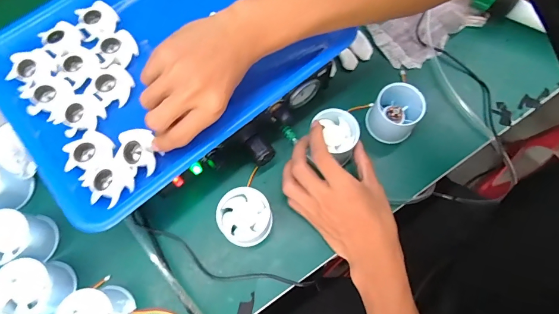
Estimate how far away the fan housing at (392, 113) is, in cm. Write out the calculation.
Opposite edges: (414, 86), (376, 139)
Real size ≈ 7.6 cm
Size in pixels = √((414 - 376)² + (139 - 86)²) = 65 px
Focal length ≈ 350 px
Distance from the camera = focal length × real size / size in pixels = 350 × 7.6 / 65 = 40.9 cm
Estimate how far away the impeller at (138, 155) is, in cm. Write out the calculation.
Opposite edges: (147, 129), (147, 177)
Real size ≈ 4.5 cm
Size in pixels = 177 - 129 = 48 px
Distance from the camera = focal length × real size / size in pixels = 350 × 4.5 / 48 = 32.8 cm
